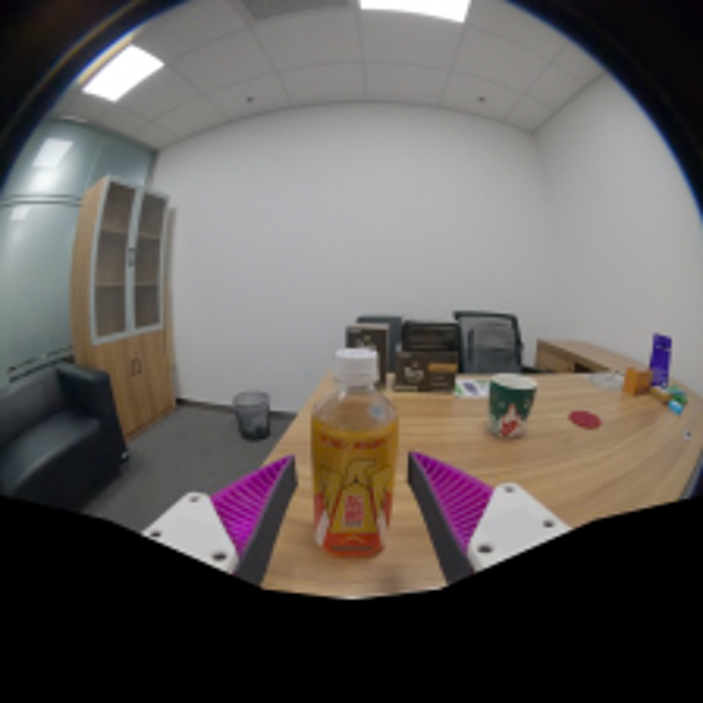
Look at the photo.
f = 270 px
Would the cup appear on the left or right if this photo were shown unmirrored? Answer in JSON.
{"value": "right"}
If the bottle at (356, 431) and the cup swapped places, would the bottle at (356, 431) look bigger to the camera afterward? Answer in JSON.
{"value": "no"}
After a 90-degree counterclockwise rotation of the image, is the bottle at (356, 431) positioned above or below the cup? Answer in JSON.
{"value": "below"}
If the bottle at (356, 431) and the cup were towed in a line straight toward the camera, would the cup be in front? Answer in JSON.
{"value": "no"}
